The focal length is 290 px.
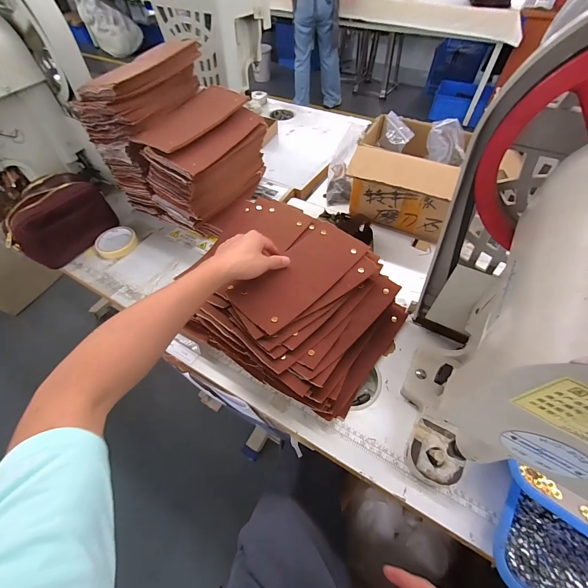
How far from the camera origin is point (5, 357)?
1412 millimetres

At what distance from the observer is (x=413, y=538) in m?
0.779

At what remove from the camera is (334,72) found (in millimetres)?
2091

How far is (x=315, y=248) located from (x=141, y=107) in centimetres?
43.1

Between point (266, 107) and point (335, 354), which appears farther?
point (266, 107)

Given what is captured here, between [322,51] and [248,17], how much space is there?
145.3cm

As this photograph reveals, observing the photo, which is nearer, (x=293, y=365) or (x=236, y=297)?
(x=293, y=365)

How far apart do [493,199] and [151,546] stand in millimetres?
1006

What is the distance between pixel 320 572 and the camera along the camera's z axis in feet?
1.563

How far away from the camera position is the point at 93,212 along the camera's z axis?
0.659m

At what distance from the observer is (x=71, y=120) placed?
690 millimetres

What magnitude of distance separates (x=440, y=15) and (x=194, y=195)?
2.302 metres

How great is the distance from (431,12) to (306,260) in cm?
234.4

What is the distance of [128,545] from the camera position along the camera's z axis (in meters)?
0.688

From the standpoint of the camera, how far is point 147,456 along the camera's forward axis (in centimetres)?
77.2

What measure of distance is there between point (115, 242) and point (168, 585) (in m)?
0.822

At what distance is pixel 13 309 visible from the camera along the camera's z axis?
52.66 inches

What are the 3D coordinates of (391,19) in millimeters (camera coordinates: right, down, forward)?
(657, -1844, 1945)

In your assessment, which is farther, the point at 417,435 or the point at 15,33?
the point at 15,33

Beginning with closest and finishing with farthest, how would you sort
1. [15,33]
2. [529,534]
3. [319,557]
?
[529,534], [319,557], [15,33]

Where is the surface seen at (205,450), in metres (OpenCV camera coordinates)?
(-0.258, 0.453, 0.838)

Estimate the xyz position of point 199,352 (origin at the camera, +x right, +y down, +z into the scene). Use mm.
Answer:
(-175, 110, 538)

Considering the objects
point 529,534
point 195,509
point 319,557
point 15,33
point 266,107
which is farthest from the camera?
point 266,107
